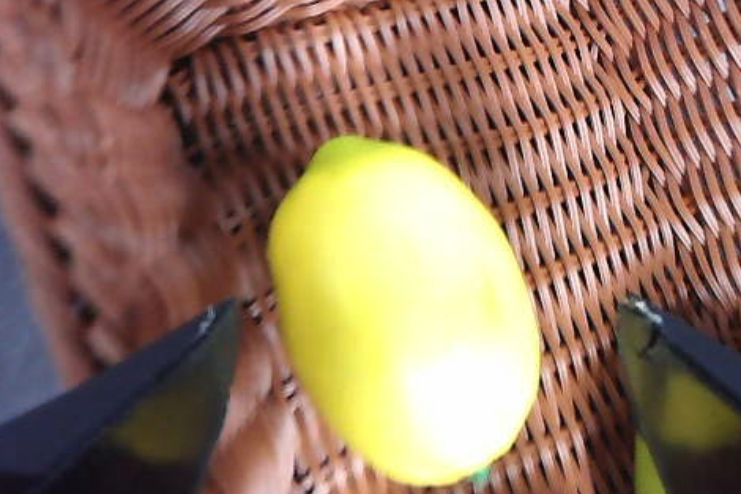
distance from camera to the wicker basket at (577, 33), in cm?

Roughly 23.4 centimetres

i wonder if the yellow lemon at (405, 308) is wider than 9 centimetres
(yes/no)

No

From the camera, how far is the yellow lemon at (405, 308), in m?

Roughly 0.148 metres

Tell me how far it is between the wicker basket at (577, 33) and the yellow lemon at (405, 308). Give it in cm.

Roughly 12.5 centimetres

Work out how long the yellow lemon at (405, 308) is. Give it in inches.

Roughly 3.2 inches

